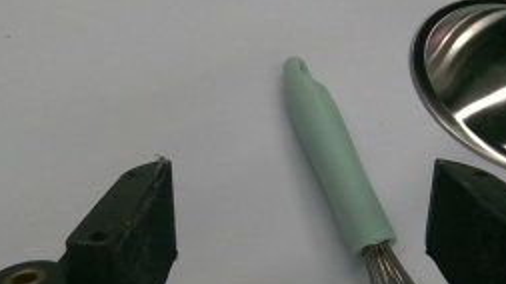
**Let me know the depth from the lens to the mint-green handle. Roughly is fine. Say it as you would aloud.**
two hundred ten millimetres

